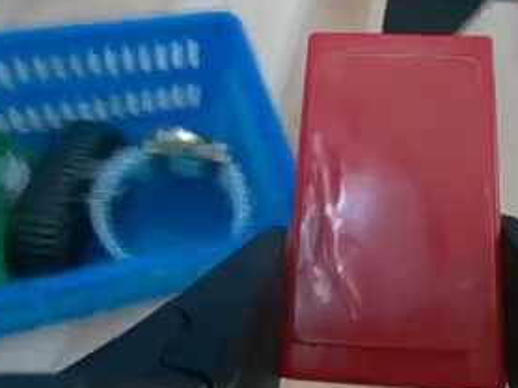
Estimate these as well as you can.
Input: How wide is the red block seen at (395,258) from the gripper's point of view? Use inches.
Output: 1.3
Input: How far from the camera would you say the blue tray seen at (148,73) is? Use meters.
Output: 0.270
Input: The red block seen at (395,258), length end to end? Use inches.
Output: 2.3
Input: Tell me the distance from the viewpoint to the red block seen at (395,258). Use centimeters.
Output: 9.6
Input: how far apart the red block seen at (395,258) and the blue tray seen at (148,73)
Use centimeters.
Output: 20.4
